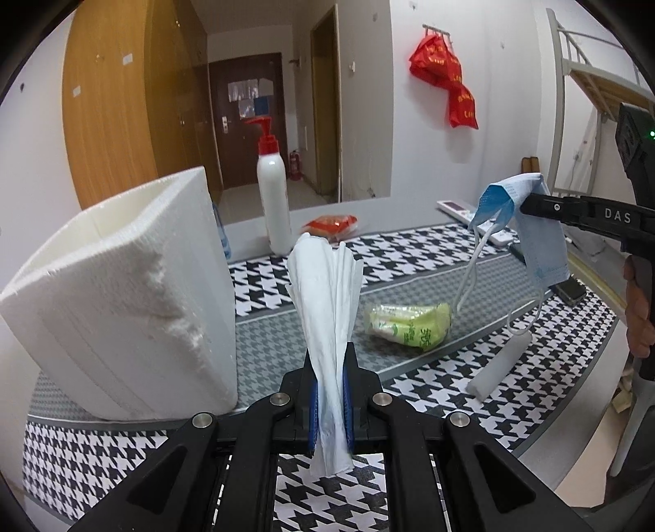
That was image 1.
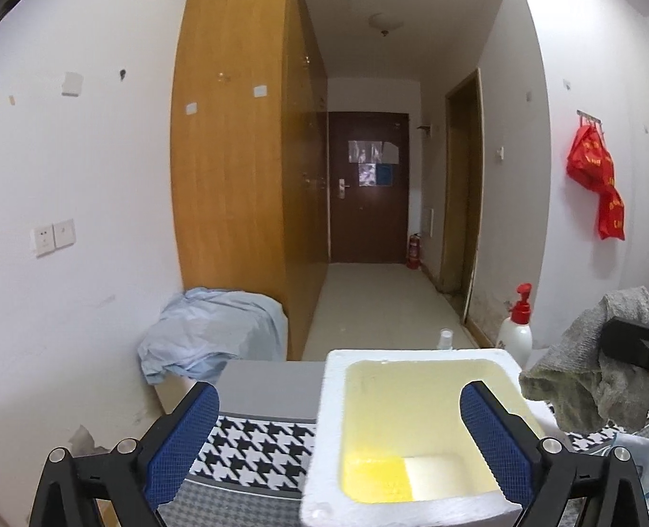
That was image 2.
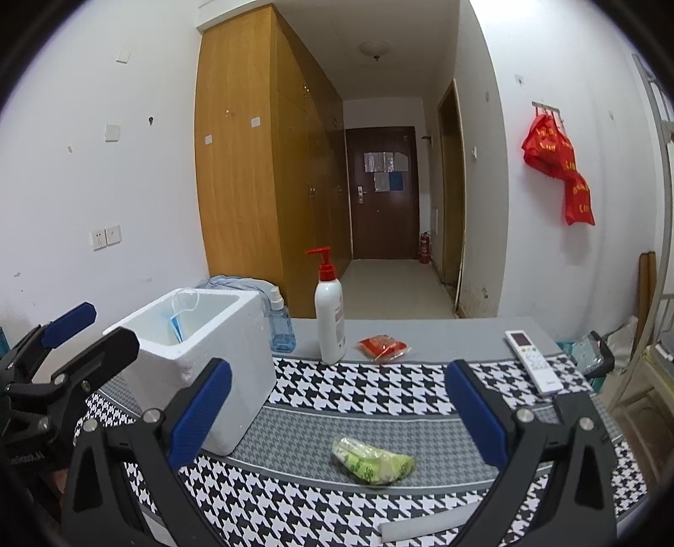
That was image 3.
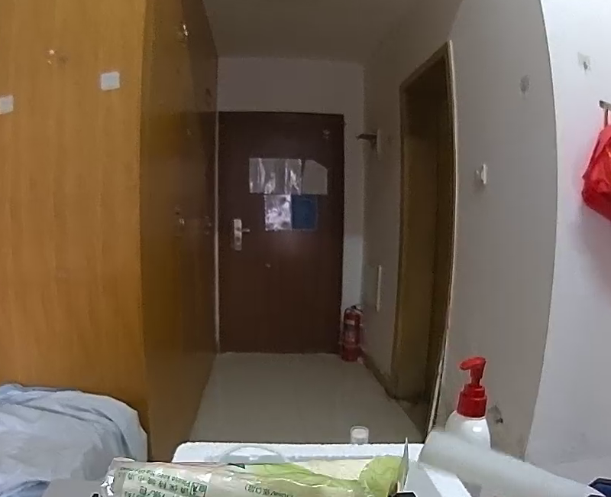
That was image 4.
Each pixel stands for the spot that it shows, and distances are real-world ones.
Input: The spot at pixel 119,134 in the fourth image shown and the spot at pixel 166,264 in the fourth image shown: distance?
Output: 58.5 centimetres
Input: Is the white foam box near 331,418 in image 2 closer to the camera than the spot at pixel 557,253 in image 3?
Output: yes
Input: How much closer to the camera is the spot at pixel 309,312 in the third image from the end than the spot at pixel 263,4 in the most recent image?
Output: 75.9 centimetres
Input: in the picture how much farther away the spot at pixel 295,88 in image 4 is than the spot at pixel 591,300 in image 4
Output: 253.7 centimetres
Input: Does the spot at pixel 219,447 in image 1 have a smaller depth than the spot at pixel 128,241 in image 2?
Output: yes
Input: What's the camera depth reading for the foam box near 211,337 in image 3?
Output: 24.4 centimetres
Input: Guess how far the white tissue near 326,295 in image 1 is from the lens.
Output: 11.7 centimetres
